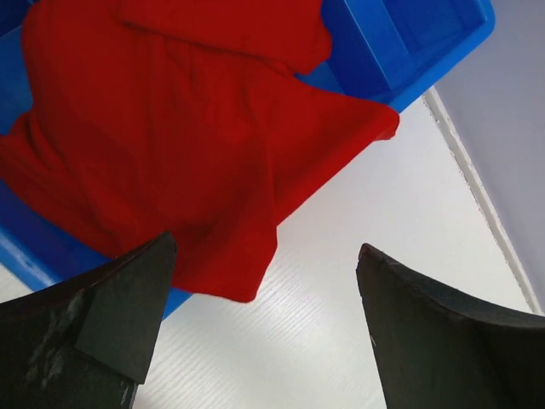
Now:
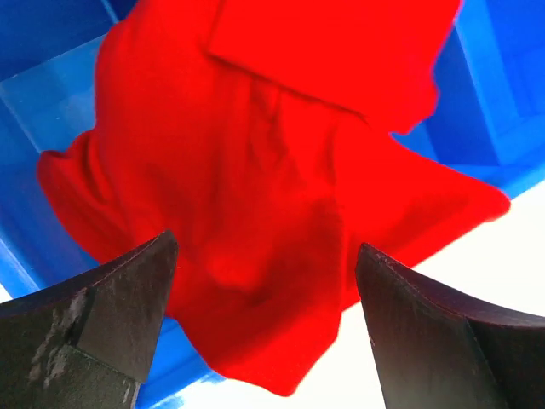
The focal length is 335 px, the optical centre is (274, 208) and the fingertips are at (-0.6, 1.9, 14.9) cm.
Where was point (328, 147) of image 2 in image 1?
[242, 91]
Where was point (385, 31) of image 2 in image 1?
out of view
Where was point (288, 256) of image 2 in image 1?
[224, 188]
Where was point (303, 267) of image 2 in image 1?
[238, 196]
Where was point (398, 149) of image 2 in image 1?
[303, 86]
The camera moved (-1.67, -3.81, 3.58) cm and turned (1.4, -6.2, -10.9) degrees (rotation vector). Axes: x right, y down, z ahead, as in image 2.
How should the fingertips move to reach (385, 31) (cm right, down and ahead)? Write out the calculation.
Same point in image 1: out of view, so can't triangulate
Depth by eye ≈ 14.5 cm
Right of the camera = (x - centre x) · depth / focal length = (385 - 274) · 14.5 / 335 = 4.8 cm
Down from the camera = (y - centre y) · depth / focal length = (31 - 208) · 14.5 / 335 = -7.7 cm
From the fingertips = (right, down, depth) - fingertips = (4.8, -7.7, 14.5) - (-0.6, 1.9, 14.9) = (5.4, -9.6, -0.4) cm
Is that point where the fingertips would close? no
